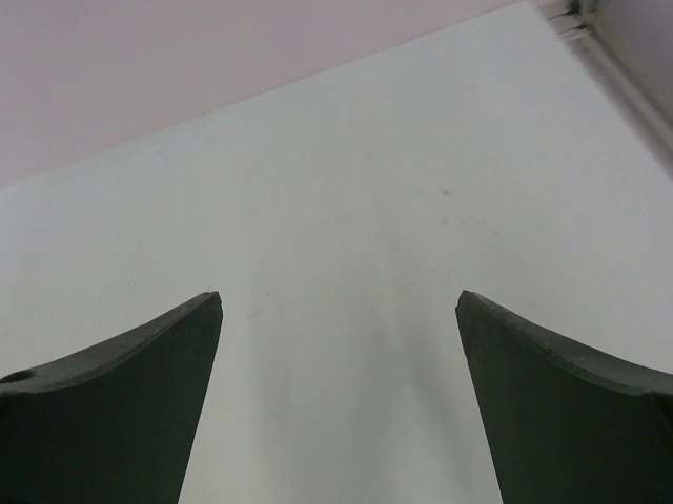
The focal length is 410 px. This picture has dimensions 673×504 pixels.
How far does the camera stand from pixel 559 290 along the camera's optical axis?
30.5cm

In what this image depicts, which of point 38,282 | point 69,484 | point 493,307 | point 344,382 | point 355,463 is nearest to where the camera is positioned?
point 69,484

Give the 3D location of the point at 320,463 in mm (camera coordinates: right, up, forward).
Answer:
(-15, -152, 296)

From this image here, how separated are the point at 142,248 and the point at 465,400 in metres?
0.364

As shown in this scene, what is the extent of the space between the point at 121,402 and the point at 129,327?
0.363 meters

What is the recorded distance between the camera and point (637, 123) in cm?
36.0

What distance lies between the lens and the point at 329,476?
0.290 metres

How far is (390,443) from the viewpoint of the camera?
28.9 centimetres

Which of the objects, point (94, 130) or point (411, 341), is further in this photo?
point (94, 130)

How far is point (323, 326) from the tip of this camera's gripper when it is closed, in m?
0.202

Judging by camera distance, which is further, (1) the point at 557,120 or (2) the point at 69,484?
(1) the point at 557,120

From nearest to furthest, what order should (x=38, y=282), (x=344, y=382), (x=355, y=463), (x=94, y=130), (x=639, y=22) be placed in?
(x=355, y=463) < (x=344, y=382) < (x=639, y=22) < (x=38, y=282) < (x=94, y=130)

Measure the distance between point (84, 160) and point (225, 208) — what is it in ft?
0.879

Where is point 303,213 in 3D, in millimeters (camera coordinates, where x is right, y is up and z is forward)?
(-37, 40, 409)

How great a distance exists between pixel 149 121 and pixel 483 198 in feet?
1.391

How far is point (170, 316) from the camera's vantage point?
0.117m

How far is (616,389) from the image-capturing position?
0.214 feet

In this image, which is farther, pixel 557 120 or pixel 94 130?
pixel 94 130

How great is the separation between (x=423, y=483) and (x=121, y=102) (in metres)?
0.520

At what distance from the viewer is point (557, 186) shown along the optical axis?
0.345 meters

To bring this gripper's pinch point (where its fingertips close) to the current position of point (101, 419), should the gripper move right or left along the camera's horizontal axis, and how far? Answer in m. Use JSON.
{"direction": "left", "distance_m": 0.044}

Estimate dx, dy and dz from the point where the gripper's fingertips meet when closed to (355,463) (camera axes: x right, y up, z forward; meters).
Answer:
(0.012, -0.131, 0.140)

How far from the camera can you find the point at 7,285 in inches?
19.20

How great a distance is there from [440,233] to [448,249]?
17 millimetres

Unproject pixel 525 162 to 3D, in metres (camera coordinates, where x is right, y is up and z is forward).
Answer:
(0.164, 0.082, 0.365)

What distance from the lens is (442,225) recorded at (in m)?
0.359

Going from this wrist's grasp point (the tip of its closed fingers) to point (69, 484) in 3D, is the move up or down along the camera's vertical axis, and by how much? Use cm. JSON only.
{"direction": "down", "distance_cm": 2.4}
